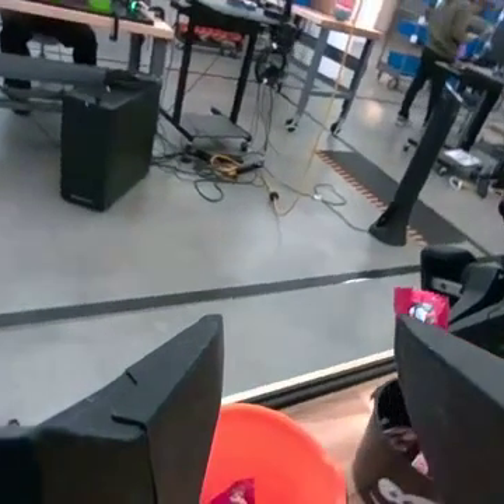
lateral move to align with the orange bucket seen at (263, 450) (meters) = 0.017 to the left
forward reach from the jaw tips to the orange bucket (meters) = 0.258
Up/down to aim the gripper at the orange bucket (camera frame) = down
